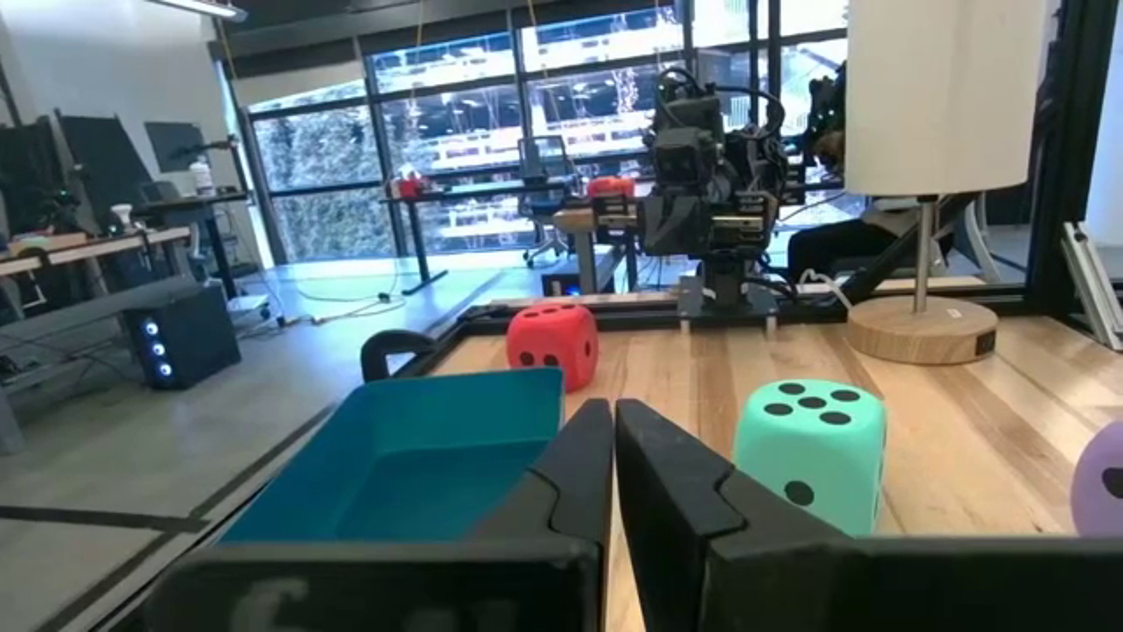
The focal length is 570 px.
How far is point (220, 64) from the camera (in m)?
4.764
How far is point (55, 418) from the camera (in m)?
2.951
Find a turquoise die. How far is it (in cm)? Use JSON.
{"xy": [809, 448], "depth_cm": 32.8}
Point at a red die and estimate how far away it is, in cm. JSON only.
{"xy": [551, 332], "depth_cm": 58.6}
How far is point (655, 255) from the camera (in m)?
0.539
